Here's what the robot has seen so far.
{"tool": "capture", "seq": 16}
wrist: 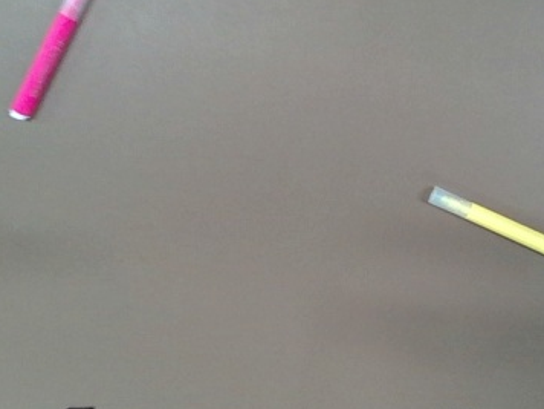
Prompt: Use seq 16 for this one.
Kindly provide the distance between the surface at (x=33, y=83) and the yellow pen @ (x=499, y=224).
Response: Just about 16.5 inches.

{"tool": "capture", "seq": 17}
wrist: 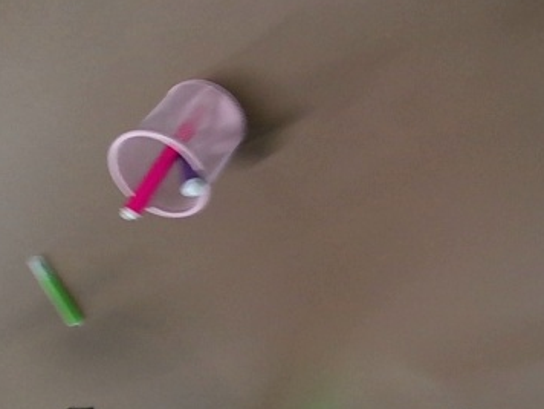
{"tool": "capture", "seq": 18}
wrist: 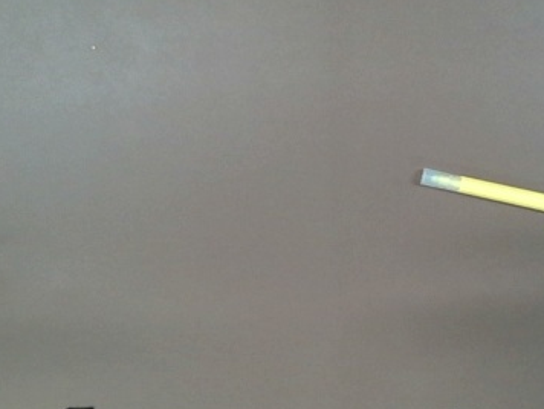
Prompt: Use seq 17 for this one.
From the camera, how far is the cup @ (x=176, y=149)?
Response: 19.7 inches, roughly.

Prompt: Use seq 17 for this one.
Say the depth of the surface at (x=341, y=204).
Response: I'd say 23.4 inches.

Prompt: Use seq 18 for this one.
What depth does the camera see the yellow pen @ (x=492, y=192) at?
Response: I'd estimate 21.2 inches.

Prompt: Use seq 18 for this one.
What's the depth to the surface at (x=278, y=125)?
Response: Depth: 21.9 inches.

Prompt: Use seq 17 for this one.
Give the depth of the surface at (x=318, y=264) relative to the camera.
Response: The surface at (x=318, y=264) sits about 26.0 inches away.

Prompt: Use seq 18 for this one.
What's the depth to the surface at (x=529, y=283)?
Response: Depth: 21.7 inches.

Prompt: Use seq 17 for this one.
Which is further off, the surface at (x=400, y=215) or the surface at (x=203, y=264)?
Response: I'd go with the surface at (x=203, y=264).

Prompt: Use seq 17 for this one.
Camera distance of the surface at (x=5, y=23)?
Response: 23.4 inches or so.

